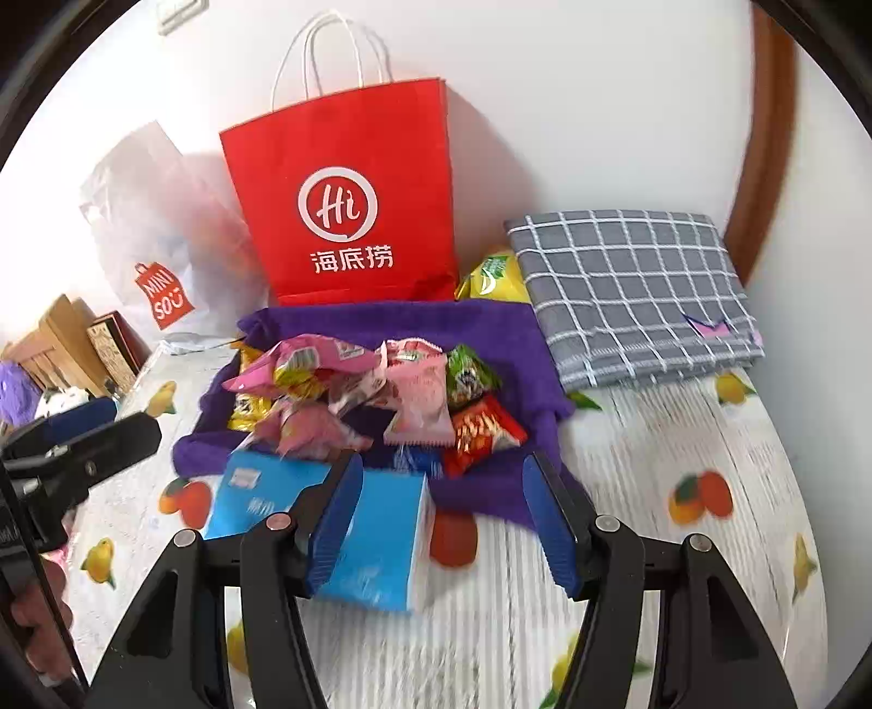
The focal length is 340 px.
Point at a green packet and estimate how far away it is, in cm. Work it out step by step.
Pixel: (470, 377)
Edges: (452, 350), (477, 398)
Size in pixels = √((477 - 452)² + (398 - 350)²) = 54 px
True size ≈ 4.7 cm
Depth = focal length · true size / size in pixels = 340 · 4.7 / 54 = 29.6 cm
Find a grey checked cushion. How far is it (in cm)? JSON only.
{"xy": [637, 296], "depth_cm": 34.3}
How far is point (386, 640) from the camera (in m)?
0.174
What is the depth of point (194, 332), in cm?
36.5
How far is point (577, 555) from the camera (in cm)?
6.6
